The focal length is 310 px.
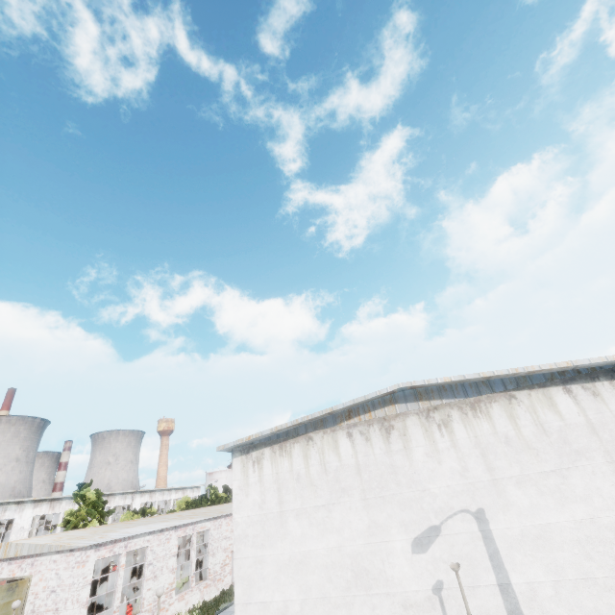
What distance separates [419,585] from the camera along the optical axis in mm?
9992

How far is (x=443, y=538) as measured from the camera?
10.3 m

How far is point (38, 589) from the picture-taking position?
1598cm

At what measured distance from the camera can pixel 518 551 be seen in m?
9.53

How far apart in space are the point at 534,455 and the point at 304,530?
28.6 ft

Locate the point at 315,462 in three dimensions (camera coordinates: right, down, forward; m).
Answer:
(0.34, 6.43, 12.73)

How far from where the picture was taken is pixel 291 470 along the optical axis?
509 inches

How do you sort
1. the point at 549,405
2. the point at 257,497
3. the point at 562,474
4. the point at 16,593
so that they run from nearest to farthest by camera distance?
the point at 562,474 → the point at 549,405 → the point at 257,497 → the point at 16,593

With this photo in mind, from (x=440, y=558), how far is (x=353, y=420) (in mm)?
5127

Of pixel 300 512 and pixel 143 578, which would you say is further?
pixel 143 578

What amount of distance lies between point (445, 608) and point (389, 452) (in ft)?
15.0

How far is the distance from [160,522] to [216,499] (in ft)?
115

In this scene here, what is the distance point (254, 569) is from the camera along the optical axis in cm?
1185

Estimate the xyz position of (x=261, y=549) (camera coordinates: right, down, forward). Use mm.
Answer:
(-1791, 9480, 12062)

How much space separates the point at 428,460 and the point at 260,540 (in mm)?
7302

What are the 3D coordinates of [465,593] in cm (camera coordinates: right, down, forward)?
(490, 887, 954)

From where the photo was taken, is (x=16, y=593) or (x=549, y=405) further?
(x=16, y=593)

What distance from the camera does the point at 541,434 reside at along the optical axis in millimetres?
10547

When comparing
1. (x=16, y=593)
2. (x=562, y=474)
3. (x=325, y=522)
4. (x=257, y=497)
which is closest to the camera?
(x=562, y=474)

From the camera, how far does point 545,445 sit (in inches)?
409

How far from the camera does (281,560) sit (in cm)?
1166

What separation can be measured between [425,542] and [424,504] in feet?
3.66
